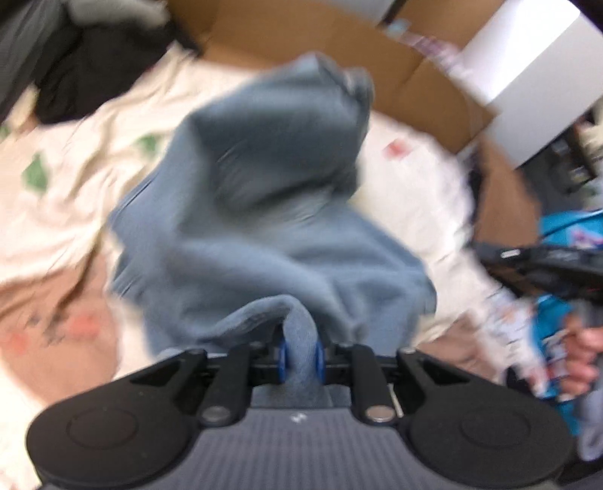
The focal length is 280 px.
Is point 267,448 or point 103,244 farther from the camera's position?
point 103,244

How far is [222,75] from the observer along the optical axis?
524 millimetres

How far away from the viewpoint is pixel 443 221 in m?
0.58

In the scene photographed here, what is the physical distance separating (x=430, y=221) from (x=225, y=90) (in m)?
0.53

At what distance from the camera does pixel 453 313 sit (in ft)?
1.50

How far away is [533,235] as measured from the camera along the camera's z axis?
22.81 inches

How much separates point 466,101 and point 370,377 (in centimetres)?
72.2

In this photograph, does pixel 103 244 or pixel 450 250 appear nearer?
pixel 103 244

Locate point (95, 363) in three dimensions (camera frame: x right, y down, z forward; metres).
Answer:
(-0.214, 0.104, 0.217)

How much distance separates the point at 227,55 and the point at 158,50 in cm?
29.2

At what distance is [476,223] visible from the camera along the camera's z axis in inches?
21.17

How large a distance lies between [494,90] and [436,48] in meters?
0.27

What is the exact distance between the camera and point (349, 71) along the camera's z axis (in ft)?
1.82

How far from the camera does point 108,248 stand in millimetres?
275

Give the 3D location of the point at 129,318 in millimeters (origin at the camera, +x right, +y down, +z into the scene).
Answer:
(-186, 60, 256)

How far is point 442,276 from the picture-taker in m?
0.49

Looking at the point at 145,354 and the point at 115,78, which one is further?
the point at 115,78
